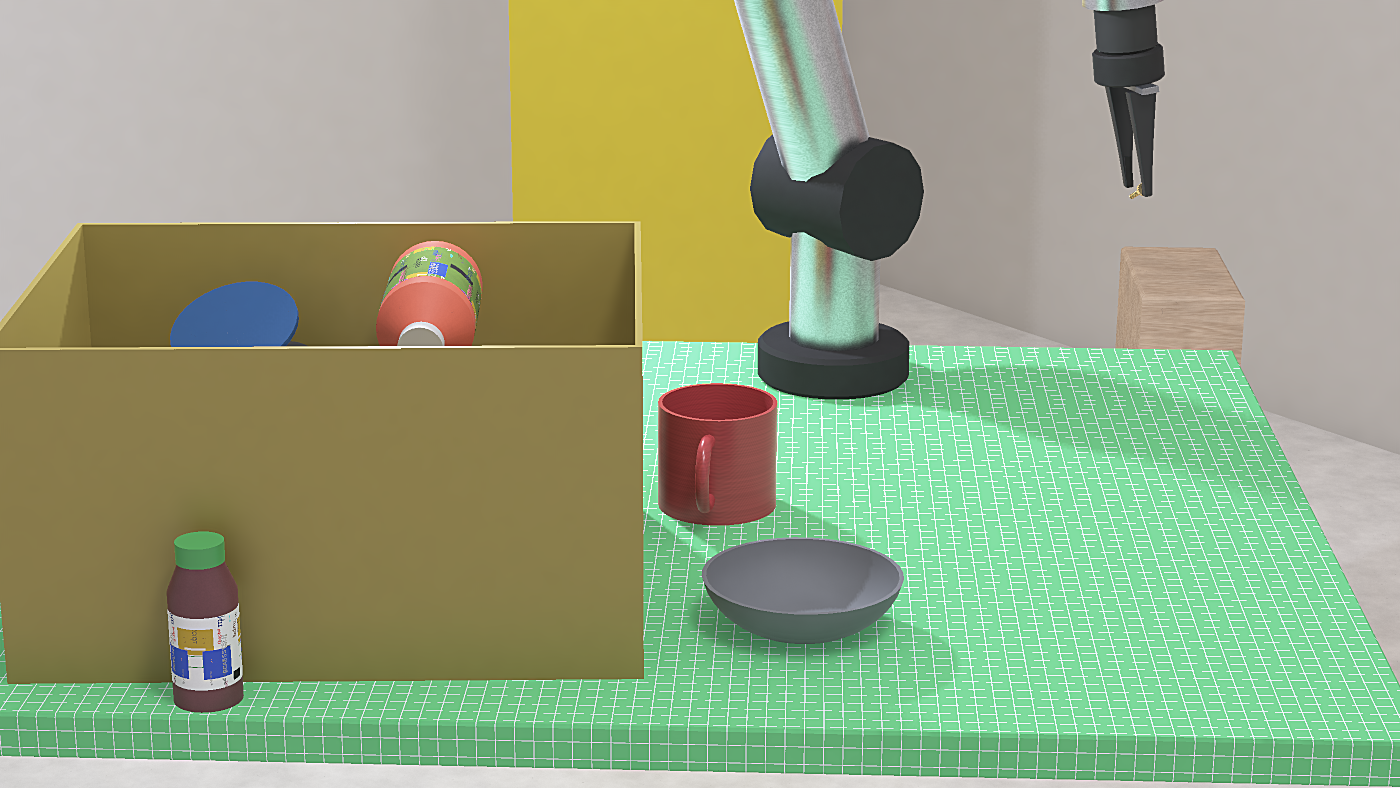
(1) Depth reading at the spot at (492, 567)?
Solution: 5.4 feet
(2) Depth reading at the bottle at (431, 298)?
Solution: 5.6 feet
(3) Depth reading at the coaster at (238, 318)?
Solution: 5.9 feet
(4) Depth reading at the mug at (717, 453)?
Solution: 6.2 feet
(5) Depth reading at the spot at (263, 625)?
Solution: 5.4 feet
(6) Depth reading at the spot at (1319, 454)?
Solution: 13.8 feet
